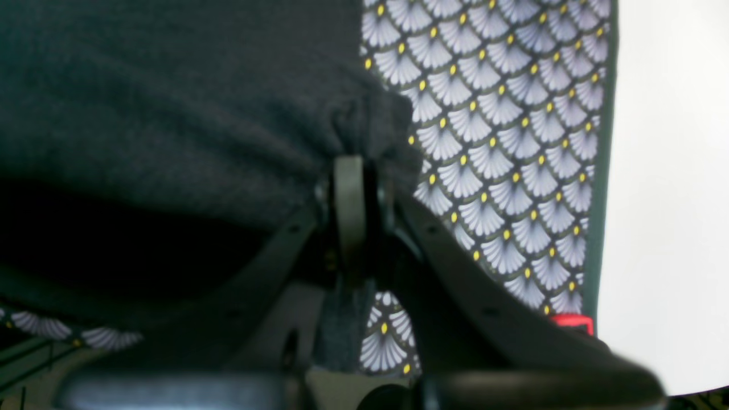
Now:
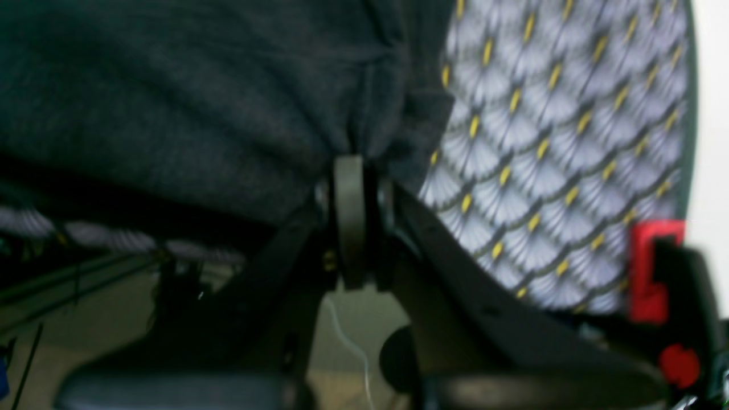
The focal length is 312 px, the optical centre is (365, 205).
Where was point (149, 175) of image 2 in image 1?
[162, 294]
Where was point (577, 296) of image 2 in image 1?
hidden
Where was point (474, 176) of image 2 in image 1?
hidden
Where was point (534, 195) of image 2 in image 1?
hidden
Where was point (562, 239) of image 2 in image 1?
hidden
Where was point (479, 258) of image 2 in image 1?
hidden
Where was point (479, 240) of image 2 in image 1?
hidden
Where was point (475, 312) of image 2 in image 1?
on the gripper
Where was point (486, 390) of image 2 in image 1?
on the gripper
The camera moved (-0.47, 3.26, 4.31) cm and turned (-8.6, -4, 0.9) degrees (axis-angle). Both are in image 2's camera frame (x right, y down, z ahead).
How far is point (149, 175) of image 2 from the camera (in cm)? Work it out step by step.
Match in image 1: (162, 294)
Lens distortion: small
With the camera's turn undone = (162, 294) rotated by (8.6, 4, -0.9) degrees = (198, 245)
Parallax in y = 245 - 175 = 70 px
Pixels from centre = 245 - 205 = 40 px
Depth = (focal length * move down - pixels from centre * move ahead) / parallax = (312 * 3.26 - 40 * 4.31) / 70 = (1017.12 - 172.4) / 70 = 844.72 / 70 = 12.1 cm
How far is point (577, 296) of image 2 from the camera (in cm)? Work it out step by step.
Match in image 1: hidden, so can't triangulate
Estimated depth ≈ 16.8 cm
